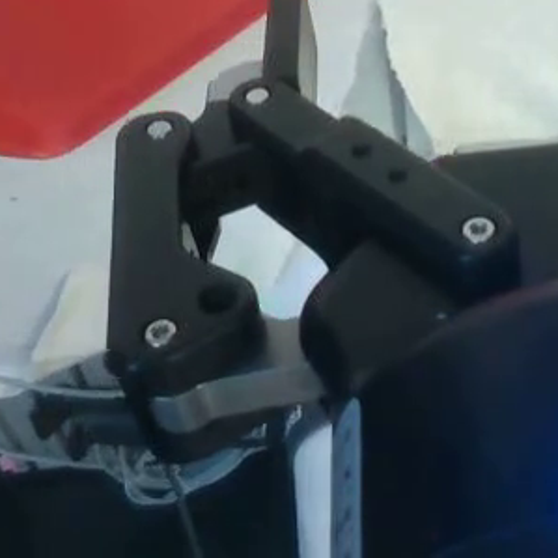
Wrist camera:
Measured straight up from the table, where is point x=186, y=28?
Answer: Its height is 0.0 centimetres.
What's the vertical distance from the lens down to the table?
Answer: It's 48.9 centimetres up.
